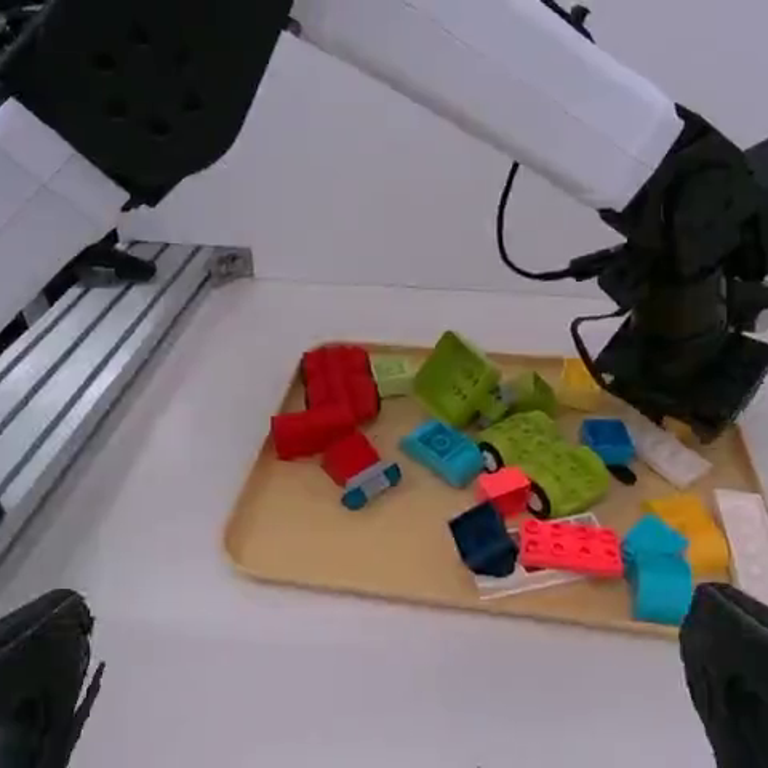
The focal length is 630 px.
Q1. I need the distance between the fingertips and the knobbly red brick @ 568,546. Give it in cm. A rough figure will do.
A1. 34

Q2. distance from fingertips to the long white brick @ 759,552? Give it in cm. A rough figure will do.
A2. 41

